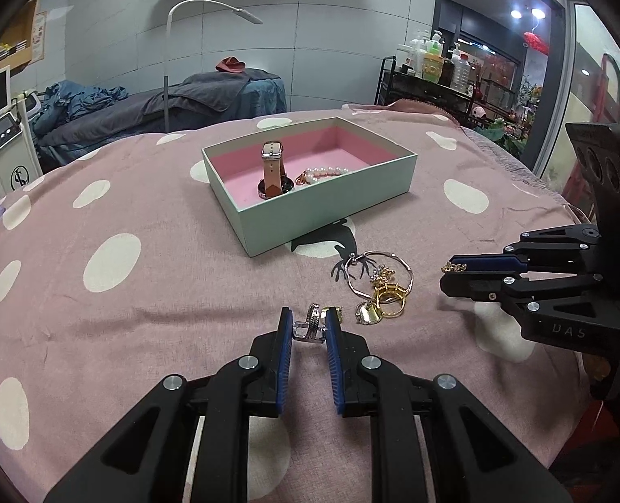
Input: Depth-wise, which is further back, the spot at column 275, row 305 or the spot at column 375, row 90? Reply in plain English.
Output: Looks like the spot at column 375, row 90.
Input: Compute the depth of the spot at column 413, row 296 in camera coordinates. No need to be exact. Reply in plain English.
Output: It's about 17 cm away.
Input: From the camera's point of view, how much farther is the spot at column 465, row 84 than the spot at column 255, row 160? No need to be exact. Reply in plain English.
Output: The spot at column 465, row 84 sits 38 cm further back.
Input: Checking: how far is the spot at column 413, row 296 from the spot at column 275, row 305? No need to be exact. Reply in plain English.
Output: roughly 10 cm
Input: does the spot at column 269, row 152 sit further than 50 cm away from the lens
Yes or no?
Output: no
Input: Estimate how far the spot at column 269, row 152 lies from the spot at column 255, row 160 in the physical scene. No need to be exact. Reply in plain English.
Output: It comes to 9 cm.
